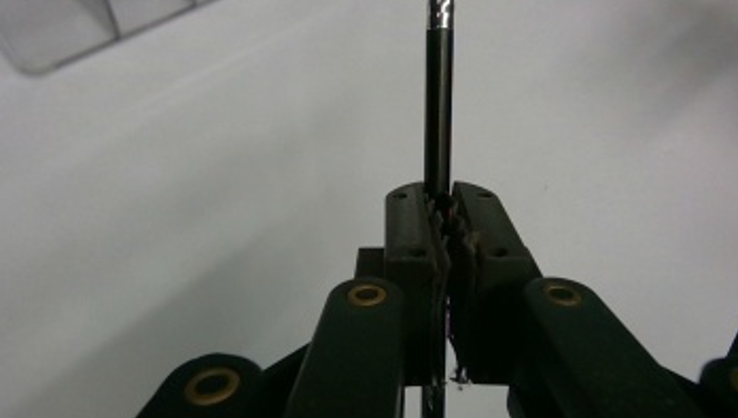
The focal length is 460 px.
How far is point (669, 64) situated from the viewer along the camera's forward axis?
31.5 centimetres

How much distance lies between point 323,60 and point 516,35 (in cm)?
13.0

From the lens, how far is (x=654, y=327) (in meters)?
0.23

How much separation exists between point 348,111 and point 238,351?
12.7cm

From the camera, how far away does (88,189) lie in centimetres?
19.5

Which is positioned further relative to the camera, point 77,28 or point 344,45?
point 344,45

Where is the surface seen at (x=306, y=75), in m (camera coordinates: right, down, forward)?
(-0.032, -0.070, 0.242)

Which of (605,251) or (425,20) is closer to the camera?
(605,251)

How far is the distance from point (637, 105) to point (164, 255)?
291 millimetres

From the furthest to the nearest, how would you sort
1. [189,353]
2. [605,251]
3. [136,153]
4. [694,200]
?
1. [694,200]
2. [605,251]
3. [136,153]
4. [189,353]

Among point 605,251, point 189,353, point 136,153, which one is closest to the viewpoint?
point 189,353

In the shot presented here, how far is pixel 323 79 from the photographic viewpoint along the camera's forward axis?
243 mm

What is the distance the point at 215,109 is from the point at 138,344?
109 millimetres

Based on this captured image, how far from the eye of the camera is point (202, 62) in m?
0.23

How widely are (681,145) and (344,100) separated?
220mm

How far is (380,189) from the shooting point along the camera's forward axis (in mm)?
225

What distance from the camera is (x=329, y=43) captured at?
9.99 inches

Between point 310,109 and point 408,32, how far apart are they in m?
0.08

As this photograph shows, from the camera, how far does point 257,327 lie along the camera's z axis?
7.40 inches

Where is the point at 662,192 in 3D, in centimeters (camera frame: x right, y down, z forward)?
(17.7, -1.0, 26.6)

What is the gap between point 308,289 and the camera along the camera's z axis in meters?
0.20

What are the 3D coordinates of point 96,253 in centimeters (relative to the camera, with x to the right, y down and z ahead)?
(-10.7, 1.8, 18.6)

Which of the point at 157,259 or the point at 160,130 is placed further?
the point at 160,130
